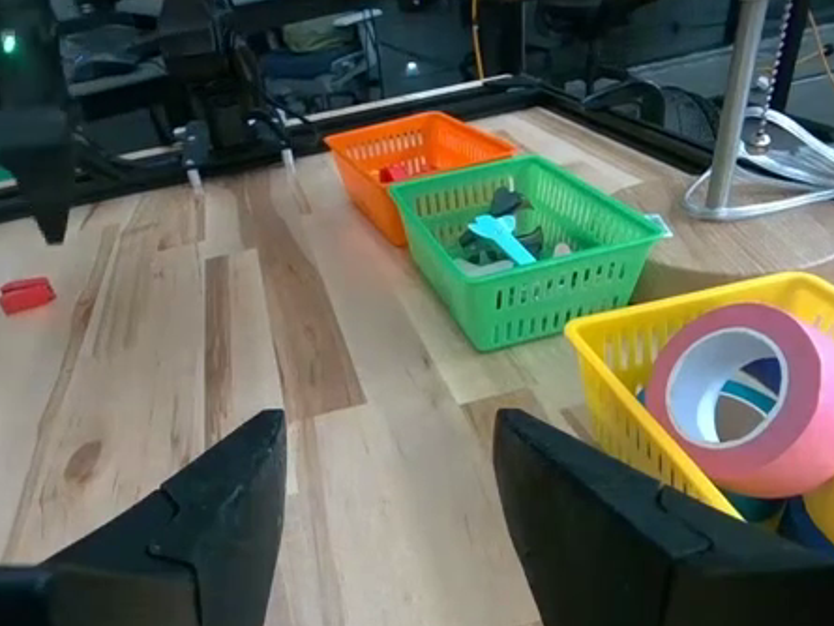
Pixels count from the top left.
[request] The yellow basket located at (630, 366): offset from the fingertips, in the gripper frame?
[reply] right 11.7cm, down 5.5cm and forward 15.0cm
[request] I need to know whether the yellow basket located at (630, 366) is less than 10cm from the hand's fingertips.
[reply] no
